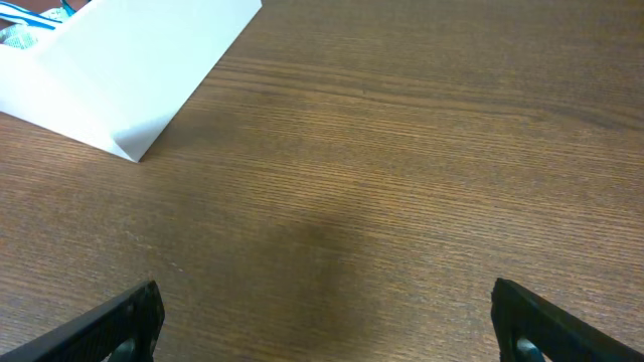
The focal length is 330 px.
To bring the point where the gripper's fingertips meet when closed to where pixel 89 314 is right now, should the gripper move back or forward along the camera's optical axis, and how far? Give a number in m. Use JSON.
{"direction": "back", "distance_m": 0.022}

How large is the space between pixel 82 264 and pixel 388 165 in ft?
0.651

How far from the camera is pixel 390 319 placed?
16.9 centimetres

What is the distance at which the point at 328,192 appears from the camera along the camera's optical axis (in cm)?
20.8

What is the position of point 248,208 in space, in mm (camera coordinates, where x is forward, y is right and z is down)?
(205, -45, 18)

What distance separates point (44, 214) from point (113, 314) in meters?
0.192

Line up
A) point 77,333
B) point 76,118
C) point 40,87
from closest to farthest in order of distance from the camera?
point 77,333 < point 40,87 < point 76,118

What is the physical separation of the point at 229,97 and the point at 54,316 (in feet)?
0.579

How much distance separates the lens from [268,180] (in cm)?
21.5

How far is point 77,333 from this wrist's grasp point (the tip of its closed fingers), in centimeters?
5.7

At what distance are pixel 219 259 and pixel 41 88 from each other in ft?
0.441

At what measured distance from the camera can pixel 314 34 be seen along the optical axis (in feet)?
0.937

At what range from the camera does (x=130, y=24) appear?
182 millimetres

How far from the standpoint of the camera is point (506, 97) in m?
0.238

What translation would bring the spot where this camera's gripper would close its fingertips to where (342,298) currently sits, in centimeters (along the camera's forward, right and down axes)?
(8.1, 1.3, 2.9)

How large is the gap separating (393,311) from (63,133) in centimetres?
25.9

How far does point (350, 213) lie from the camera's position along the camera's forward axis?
0.654 ft

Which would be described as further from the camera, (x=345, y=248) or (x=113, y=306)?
(x=345, y=248)

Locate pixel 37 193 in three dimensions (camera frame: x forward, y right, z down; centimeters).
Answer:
(22.0, -19.2, 0.9)

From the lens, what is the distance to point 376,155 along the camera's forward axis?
8.63 inches

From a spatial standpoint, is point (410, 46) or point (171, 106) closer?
point (171, 106)

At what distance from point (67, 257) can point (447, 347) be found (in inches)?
8.73

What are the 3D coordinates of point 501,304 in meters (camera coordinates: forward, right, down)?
(0.090, 0.051, 0.035)

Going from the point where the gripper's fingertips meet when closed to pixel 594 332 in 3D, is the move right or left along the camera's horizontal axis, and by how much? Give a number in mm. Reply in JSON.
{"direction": "right", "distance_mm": 55}

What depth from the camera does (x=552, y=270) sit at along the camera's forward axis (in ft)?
0.575

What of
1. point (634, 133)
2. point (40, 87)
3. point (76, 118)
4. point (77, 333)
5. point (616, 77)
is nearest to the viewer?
point (77, 333)

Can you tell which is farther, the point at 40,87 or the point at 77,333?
the point at 40,87
